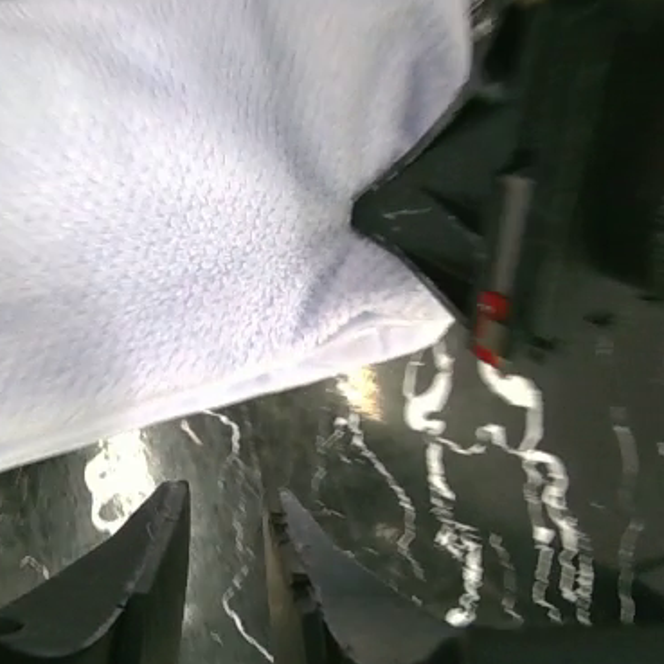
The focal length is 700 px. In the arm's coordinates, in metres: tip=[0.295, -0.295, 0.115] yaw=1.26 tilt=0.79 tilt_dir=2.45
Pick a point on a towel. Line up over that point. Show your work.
Towel: pixel (22, 225)
Spot straight below the gripper: (129, 429)
Offset right in the image ≈ -0.034 m
Offset up in the image ≈ 0.065 m
Image right, in the arm's axes = (cos(yaw), sin(yaw)) = (cos(1.26), sin(1.26)) = (0.306, 0.952)
Image up, in the arm's axes = (-sin(yaw), cos(yaw)) = (-0.952, 0.306)
Move = offset right × image right + offset up × image up = -0.034 × (0.306, 0.952) + 0.065 × (-0.952, 0.306) = (-0.072, -0.012) m
Goal = tip + move = (0.295, -0.295) + (-0.072, -0.012) = (0.223, -0.307) m
Distance to move = √((-0.072)² + (-0.012)²) = 0.073 m
Lined up already (within 0.02 m)? 0.073 ≥ 0.02, so no
